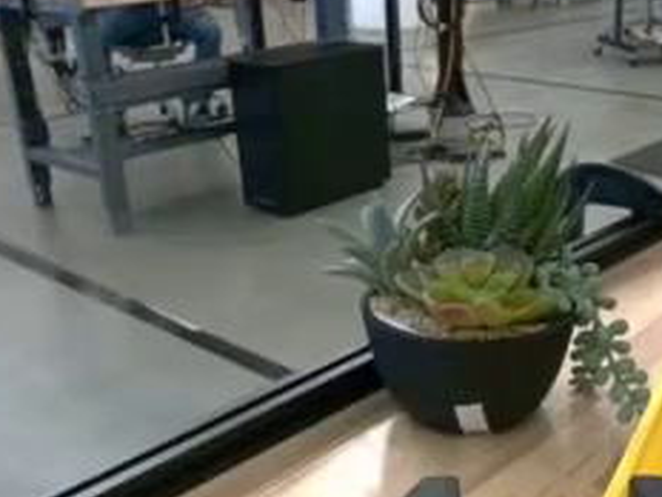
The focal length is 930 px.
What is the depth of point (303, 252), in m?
3.214
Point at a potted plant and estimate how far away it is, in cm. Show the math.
Position in the image: (480, 292)
Endpoints: (436, 172), (521, 421)
Size in the image = sqrt((521 - 436)^2 + (421 - 172)^2) = 263 px
Actual size ≈ 12.9 cm
Depth = focal length * actual size / size in the image = 930 * 12.9 / 263 = 45.6 cm
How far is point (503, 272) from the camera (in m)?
0.422
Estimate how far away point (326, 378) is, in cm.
46.8
